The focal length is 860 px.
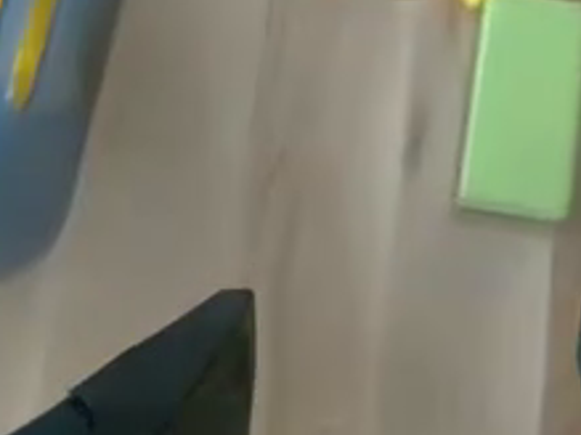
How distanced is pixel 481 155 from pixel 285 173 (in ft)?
0.18

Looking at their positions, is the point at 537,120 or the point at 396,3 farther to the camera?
the point at 396,3

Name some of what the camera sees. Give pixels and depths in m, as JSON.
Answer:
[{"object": "green bar", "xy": [523, 102], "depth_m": 0.228}]

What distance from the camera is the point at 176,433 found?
0.234 ft

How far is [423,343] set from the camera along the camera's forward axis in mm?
229

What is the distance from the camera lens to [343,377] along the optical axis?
22.9cm

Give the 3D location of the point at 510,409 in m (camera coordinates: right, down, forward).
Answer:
(0.058, 0.050, 0.223)

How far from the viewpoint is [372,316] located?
0.759ft

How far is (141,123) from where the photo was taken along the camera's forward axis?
9.81 inches

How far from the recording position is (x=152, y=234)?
24.2 cm

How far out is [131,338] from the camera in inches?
9.32

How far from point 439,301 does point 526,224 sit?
32 millimetres

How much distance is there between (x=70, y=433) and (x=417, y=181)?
17.9 cm

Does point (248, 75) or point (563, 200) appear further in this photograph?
point (248, 75)

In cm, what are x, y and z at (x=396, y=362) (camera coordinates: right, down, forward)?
(2.9, 3.8, 22.8)

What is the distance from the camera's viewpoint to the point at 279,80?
9.74 inches

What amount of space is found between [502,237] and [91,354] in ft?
0.38

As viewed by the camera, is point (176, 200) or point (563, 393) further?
point (176, 200)
